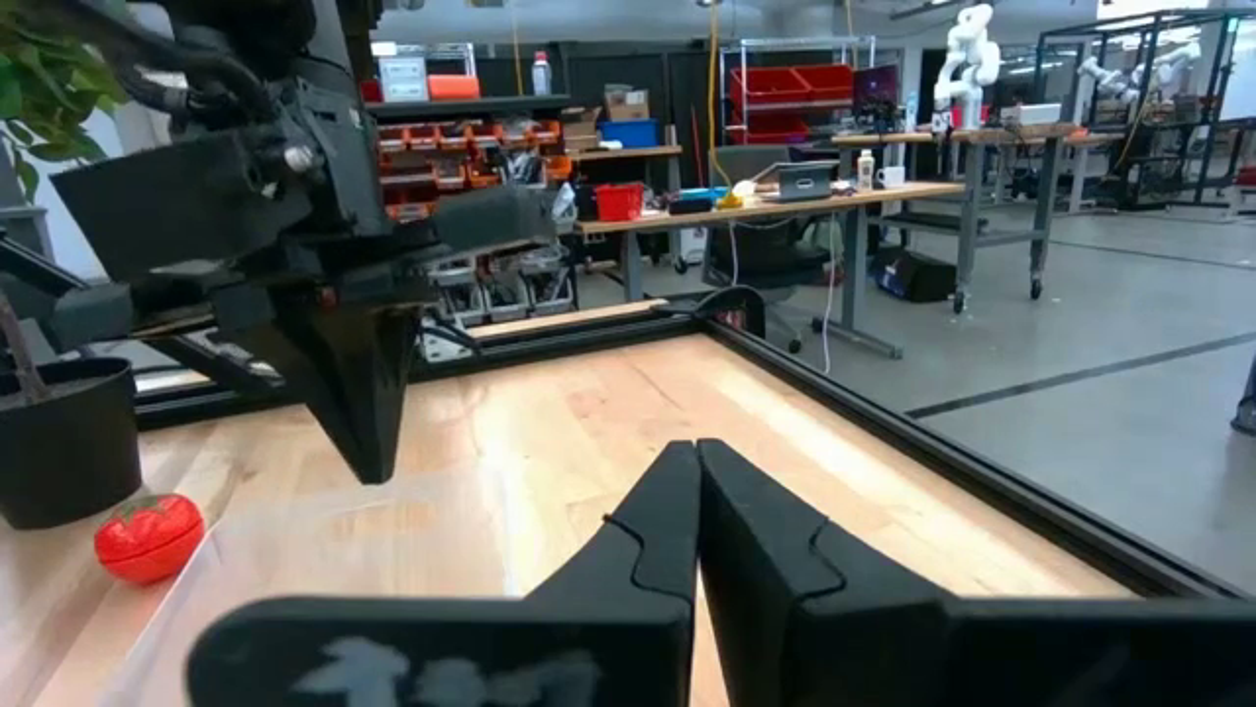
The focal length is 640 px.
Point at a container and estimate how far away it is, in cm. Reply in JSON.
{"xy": [67, 435], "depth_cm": 44.2}
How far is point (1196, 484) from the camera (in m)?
1.83
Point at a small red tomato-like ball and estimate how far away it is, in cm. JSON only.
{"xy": [150, 533], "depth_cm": 37.9}
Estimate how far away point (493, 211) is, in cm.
22.5
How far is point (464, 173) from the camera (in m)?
2.13
